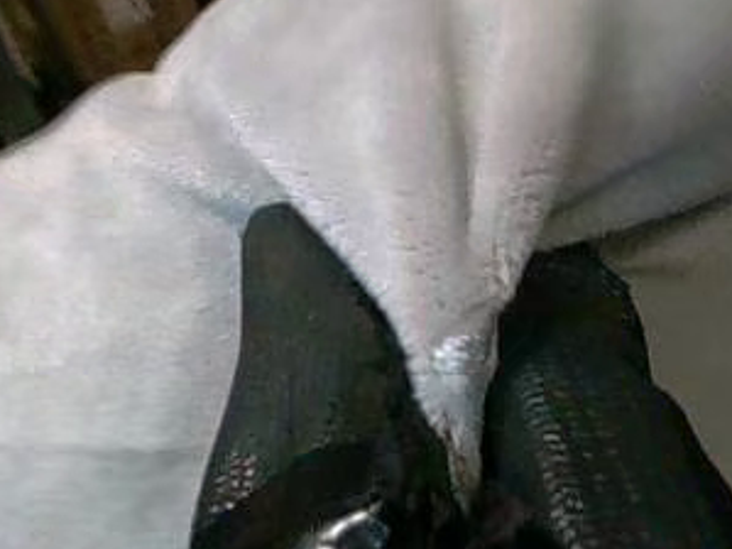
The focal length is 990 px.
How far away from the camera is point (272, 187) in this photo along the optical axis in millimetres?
90

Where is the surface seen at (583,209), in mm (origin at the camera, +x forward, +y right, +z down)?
(92, 20, -6)

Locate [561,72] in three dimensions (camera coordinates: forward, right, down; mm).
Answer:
(82, 16, -17)

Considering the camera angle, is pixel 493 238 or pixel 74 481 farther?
pixel 74 481

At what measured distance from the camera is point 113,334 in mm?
103

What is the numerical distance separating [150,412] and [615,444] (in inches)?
2.10

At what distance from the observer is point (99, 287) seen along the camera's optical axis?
0.105 m

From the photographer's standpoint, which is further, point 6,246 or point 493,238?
point 6,246

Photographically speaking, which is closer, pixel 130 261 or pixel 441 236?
pixel 441 236

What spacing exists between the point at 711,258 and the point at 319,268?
0.186ft

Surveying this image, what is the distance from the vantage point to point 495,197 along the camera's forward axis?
7.4 cm

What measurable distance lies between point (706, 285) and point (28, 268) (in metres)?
0.075

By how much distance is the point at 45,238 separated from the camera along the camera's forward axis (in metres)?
0.112

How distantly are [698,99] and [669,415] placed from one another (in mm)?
40

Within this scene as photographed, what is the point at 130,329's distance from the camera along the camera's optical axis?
0.103m

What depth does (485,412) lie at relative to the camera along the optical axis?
0.220 ft

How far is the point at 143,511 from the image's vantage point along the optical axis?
100mm

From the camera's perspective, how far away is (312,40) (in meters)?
0.090

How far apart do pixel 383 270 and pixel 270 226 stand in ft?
0.046

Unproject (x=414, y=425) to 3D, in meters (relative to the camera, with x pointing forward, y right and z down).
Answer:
(0.063, 0.003, 0.009)
